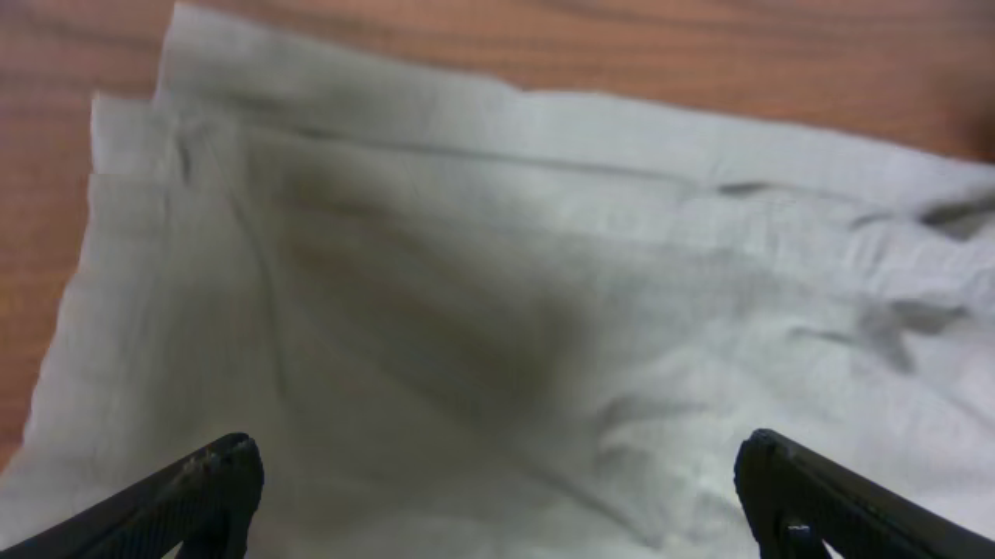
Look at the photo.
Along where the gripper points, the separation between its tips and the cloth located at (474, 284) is 8.3 cm.
